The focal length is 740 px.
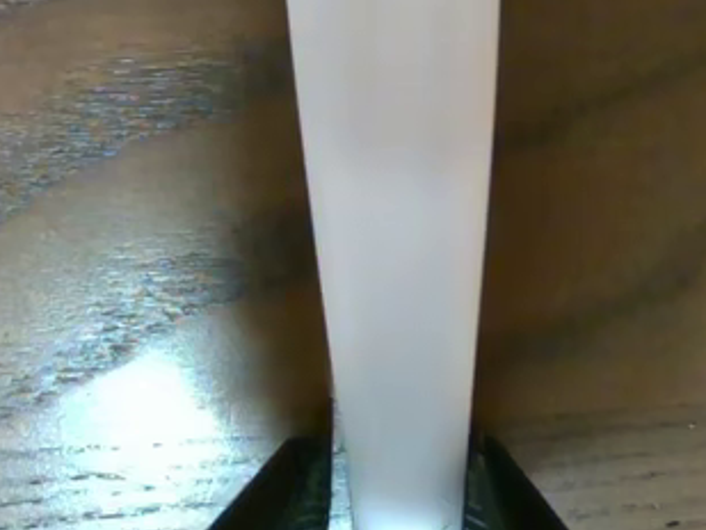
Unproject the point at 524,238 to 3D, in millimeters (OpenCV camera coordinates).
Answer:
(20, -3, 87)

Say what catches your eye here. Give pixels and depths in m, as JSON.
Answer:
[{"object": "white plastic spoon", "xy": [394, 110], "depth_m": 0.080}]

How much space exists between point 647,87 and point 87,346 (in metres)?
0.074

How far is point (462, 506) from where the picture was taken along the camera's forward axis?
0.318 ft

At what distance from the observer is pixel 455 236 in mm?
84

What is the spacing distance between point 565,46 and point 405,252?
2.9cm

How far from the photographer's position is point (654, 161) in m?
0.084

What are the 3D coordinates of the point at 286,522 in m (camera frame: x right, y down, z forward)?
(-0.006, 0.024, 0.070)

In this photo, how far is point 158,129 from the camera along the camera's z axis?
0.086 metres

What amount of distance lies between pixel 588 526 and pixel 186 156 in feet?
0.233

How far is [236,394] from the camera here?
0.096 m

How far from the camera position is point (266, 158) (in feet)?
0.283

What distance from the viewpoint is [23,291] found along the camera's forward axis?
0.093 meters

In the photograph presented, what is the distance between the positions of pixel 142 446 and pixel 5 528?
0.079 feet

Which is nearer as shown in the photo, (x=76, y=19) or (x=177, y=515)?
(x=76, y=19)

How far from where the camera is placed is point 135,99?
0.085m
